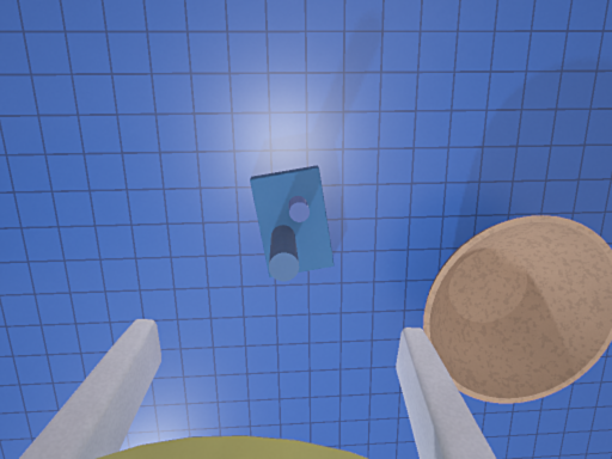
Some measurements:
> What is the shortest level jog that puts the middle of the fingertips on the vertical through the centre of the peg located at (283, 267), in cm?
0.9 cm.
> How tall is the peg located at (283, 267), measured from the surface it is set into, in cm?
5.5 cm.
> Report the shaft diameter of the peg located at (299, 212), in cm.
1.2 cm.
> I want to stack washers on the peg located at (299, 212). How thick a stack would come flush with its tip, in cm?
2.1 cm.
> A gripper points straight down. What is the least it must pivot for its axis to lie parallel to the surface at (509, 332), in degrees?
39 degrees.
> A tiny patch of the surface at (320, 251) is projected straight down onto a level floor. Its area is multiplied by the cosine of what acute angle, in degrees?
0 degrees.
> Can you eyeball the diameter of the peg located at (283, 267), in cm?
1.5 cm.
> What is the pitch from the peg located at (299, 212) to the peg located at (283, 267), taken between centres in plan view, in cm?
2.2 cm.
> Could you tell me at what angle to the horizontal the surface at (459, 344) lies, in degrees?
53 degrees.
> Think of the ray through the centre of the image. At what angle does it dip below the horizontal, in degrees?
74 degrees.
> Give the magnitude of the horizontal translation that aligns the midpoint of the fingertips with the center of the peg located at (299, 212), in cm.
1.6 cm.
